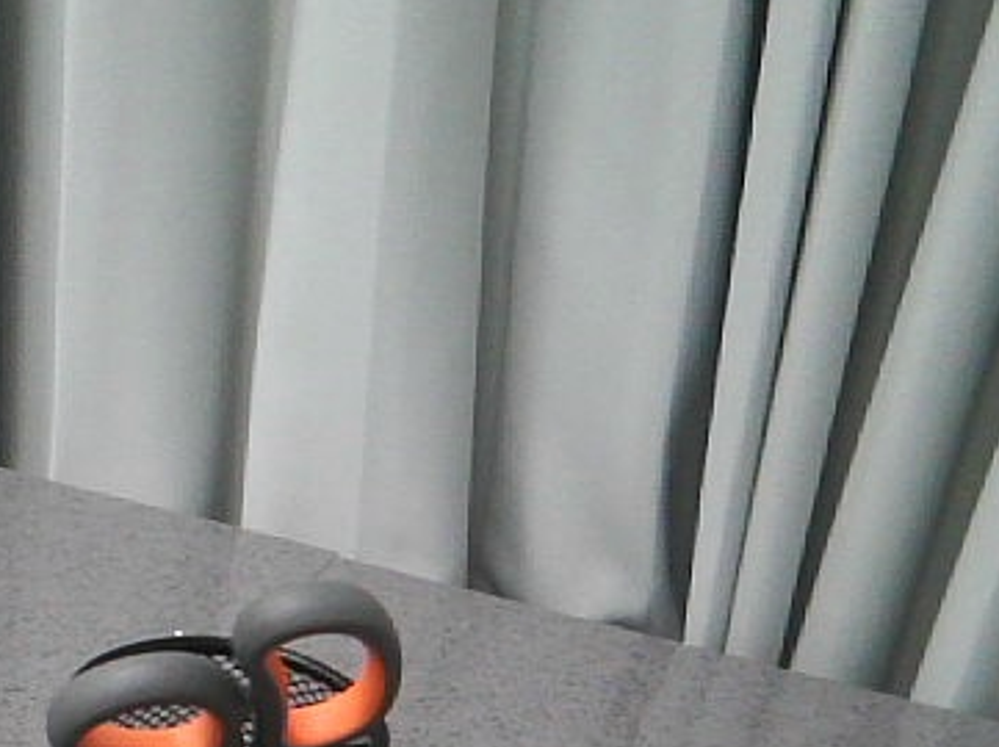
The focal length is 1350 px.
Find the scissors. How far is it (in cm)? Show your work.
Location: (231, 723)
Opposite edges: (48, 735), (400, 675)
Size in the image = sqrt((400 - 48)^2 + (735 - 675)^2) = 357 px
Actual size ≈ 9.0 cm
Depth = focal length * actual size / size in the image = 1350 * 9.0 / 357 = 34.0 cm
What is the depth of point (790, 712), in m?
0.63
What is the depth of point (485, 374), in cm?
71.8
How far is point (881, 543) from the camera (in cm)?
67.9
